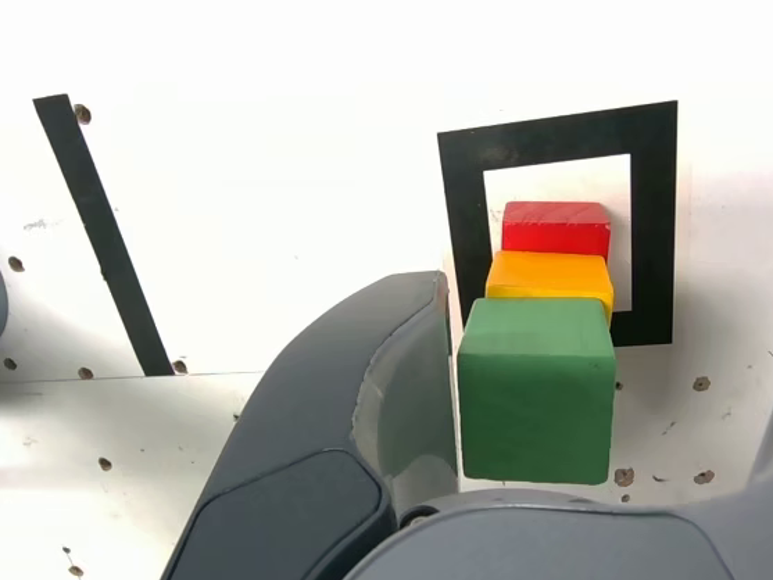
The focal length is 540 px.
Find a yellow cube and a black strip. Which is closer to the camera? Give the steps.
Yellow cube: pixel (519, 274), depth: about 18.1 cm
Black strip: pixel (53, 110), depth: about 25.5 cm
Compare the depths: 18.1 < 25.5
Closer: yellow cube
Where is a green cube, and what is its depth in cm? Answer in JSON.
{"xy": [534, 361], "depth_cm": 13.0}
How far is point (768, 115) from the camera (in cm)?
20.9
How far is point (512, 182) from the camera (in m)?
0.235
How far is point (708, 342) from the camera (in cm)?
24.9
